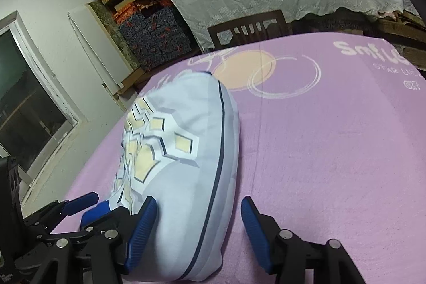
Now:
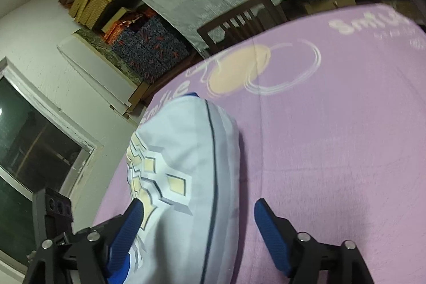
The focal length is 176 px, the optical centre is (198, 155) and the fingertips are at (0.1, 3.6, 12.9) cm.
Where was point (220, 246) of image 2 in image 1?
[222, 200]
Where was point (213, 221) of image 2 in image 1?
[218, 176]
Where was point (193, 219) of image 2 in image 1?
[199, 171]
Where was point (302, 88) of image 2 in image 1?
[300, 96]
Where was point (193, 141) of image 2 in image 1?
[204, 109]
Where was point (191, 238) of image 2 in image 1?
[196, 188]
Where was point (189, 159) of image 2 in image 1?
[198, 123]
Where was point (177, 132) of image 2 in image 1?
[190, 99]
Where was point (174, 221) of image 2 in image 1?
[177, 174]
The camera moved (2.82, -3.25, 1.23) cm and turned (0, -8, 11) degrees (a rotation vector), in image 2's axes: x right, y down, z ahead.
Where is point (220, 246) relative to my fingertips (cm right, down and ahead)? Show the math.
Same point in image 1: (222, 200)
Lens distortion: too large to triangulate
Estimated depth ≈ 12.5 cm
Right of the camera ≈ 1.7 cm
Down from the camera ≈ 7.1 cm
Offset = (right, down, depth) − fingertips = (1.7, 7.1, 12.5) − (0.1, 3.6, 12.9) = (1.6, 3.5, -0.4) cm
Between the fingers? no
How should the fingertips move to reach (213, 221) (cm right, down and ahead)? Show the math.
Same point in image 1: (218, 176)
Lens distortion: too large to triangulate
Estimated depth ≈ 13.2 cm
Right of the camera ≈ 1.2 cm
Down from the camera ≈ 5.2 cm
Offset = (right, down, depth) − fingertips = (1.2, 5.2, 13.2) − (0.1, 3.6, 12.9) = (1.1, 1.6, 0.3) cm
Between the fingers? maybe
